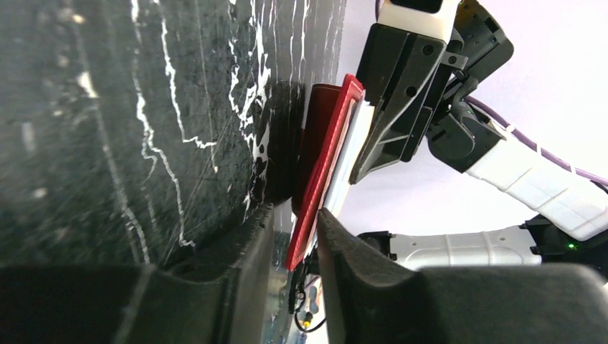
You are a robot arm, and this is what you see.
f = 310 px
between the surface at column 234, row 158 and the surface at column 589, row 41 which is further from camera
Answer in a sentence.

The surface at column 589, row 41 is the more distant one.

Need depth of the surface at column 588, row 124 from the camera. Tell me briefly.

584 mm, roughly.

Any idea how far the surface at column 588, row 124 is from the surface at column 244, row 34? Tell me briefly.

Just about 743 mm.

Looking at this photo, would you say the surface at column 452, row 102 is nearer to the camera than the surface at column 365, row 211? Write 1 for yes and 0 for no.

1

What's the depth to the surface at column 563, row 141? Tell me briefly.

Close to 609 mm.

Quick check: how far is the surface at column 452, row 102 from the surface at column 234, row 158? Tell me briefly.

Approximately 261 mm.

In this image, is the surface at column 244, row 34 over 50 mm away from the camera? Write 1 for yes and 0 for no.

1

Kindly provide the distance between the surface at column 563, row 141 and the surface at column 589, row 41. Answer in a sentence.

That's roughly 186 mm.

